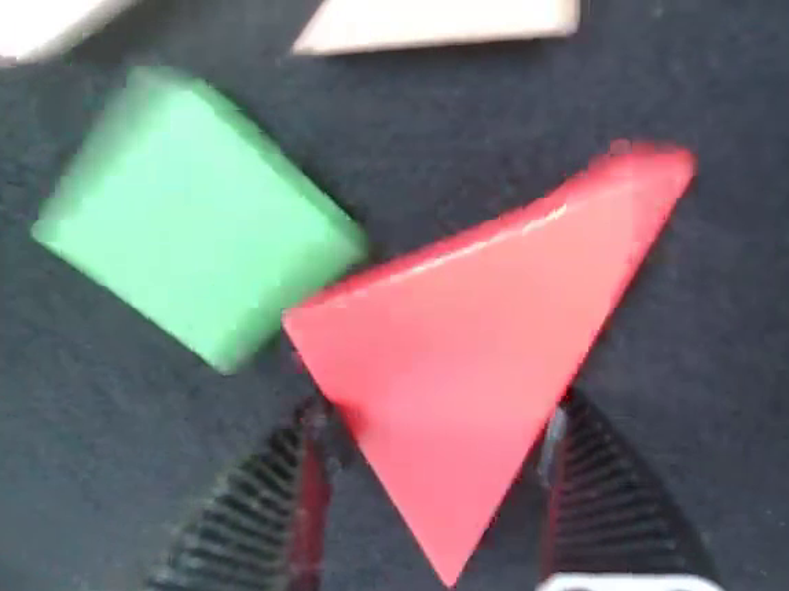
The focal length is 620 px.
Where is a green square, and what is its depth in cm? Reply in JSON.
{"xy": [189, 263], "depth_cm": 10.3}
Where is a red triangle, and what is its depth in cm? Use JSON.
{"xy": [474, 345], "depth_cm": 10.8}
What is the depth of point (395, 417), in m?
0.118
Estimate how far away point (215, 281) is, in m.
0.104
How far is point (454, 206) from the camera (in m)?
0.104
